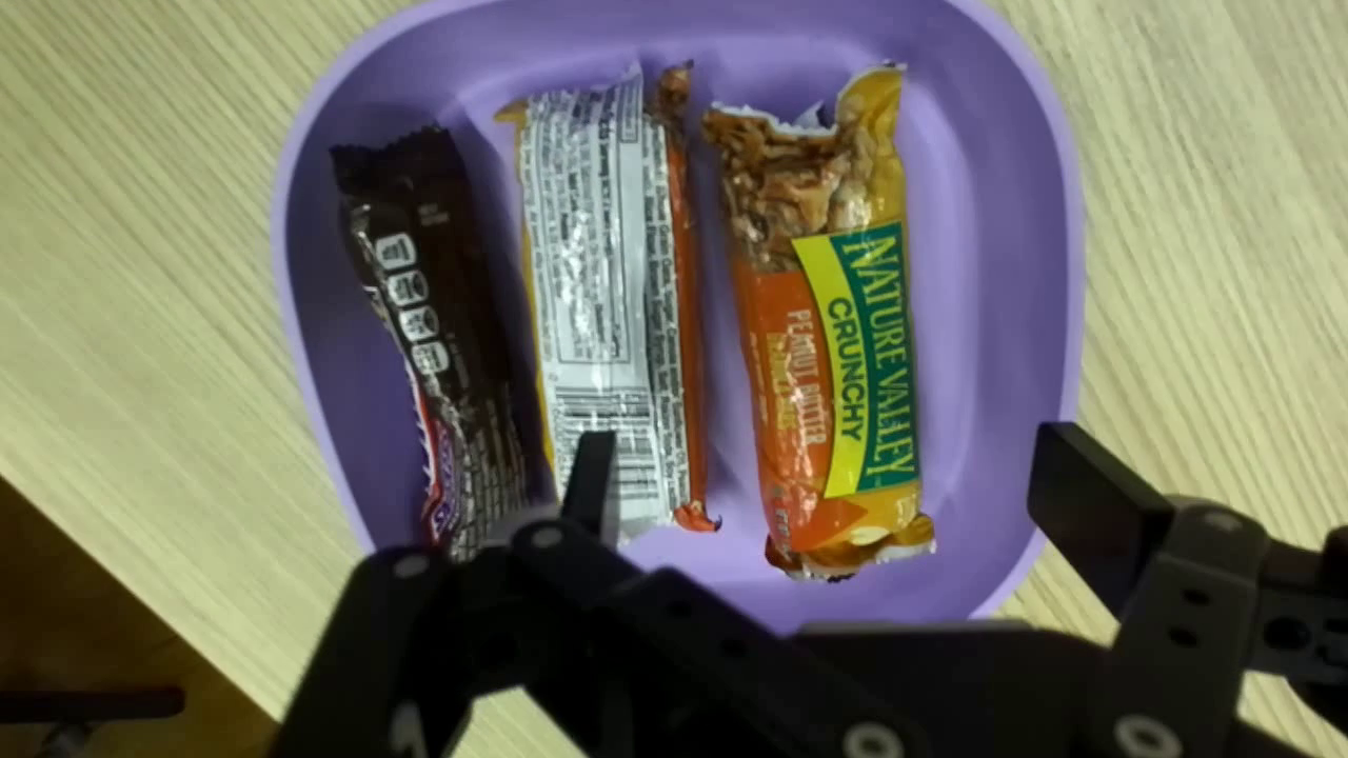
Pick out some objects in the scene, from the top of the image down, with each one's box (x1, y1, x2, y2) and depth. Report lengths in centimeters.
- purple plastic tray: [272, 0, 1084, 632], 17.9 cm
- brown candy bar: [331, 126, 527, 560], 17.3 cm

